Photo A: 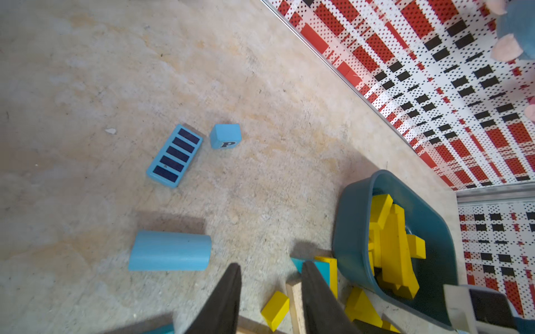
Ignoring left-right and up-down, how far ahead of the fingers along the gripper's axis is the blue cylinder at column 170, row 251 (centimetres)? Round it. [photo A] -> approx. 5 centimetres
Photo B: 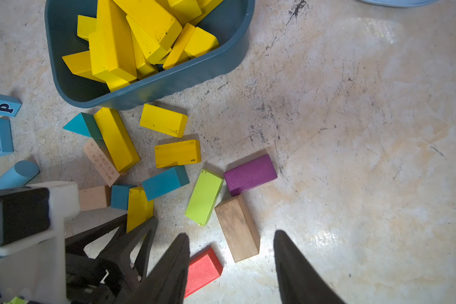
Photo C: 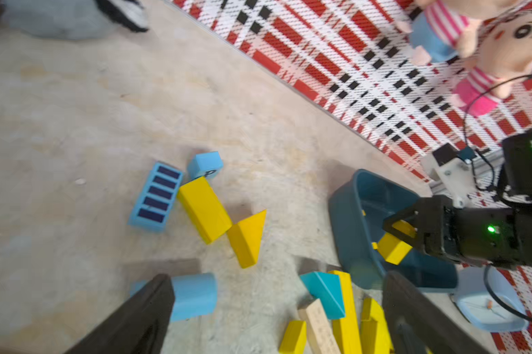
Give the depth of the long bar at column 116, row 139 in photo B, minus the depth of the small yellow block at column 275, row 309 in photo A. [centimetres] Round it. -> 4 centimetres
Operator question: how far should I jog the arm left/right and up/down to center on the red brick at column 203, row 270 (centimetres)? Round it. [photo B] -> left 3 centimetres, down 13 centimetres
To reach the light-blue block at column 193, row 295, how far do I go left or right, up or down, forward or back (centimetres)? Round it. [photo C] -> left 6 centimetres, down 9 centimetres, forward 5 centimetres
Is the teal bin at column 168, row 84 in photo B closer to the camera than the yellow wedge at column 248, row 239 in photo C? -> yep
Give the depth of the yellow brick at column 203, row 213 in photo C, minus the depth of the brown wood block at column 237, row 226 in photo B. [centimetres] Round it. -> 4 centimetres
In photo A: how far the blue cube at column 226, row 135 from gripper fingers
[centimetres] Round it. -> approx. 15 centimetres
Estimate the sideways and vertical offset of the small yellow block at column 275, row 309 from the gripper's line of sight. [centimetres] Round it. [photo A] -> right 0 centimetres, down 13 centimetres
